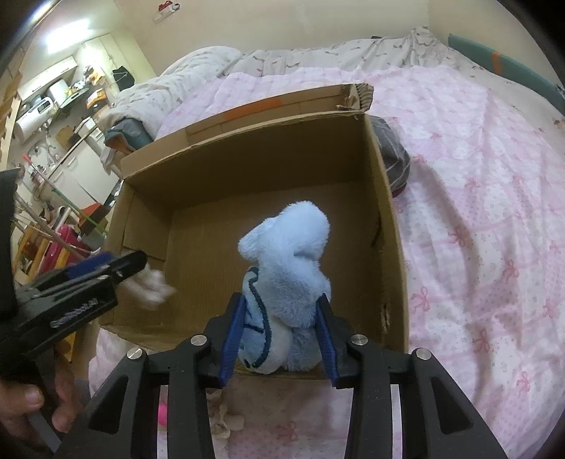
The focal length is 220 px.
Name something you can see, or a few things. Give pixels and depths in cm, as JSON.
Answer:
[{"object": "blue plush", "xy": [290, 268], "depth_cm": 10.0}]

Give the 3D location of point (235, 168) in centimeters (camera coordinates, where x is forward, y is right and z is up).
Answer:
(21.8, -4.8, 8.2)

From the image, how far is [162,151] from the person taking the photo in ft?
0.946

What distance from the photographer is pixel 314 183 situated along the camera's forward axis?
243 mm

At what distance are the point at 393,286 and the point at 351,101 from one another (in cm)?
19.0

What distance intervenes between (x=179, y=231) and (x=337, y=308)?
0.786ft

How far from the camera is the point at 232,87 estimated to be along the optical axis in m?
0.605

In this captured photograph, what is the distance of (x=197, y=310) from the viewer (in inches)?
9.47

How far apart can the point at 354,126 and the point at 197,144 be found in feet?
0.470

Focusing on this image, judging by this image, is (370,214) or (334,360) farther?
(370,214)

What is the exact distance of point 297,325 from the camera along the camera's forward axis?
103 millimetres

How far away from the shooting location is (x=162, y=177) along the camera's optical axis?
22.0cm

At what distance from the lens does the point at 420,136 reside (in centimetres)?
28.3

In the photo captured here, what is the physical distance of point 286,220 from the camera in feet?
0.362

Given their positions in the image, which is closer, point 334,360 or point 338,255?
point 334,360

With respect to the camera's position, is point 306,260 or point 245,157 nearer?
point 306,260

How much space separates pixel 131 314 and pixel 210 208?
177mm

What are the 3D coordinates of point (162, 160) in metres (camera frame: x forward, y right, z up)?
(0.195, -0.127, 0.090)
